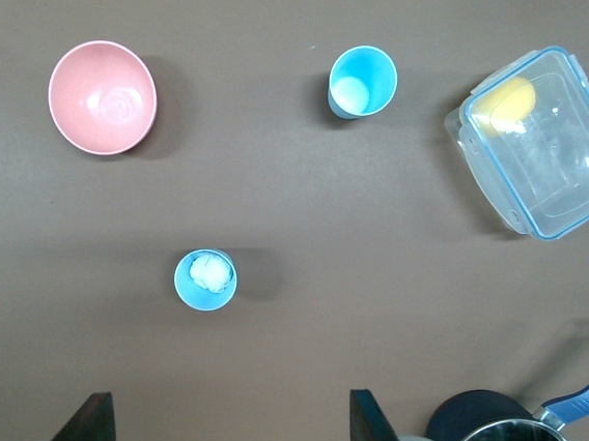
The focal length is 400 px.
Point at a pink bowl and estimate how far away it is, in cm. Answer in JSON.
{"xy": [102, 93], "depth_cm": 52.8}
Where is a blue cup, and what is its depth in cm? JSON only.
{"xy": [364, 75], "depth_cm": 50.4}
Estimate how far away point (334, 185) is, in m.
0.551
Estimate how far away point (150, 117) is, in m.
0.504
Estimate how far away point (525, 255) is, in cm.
55.7
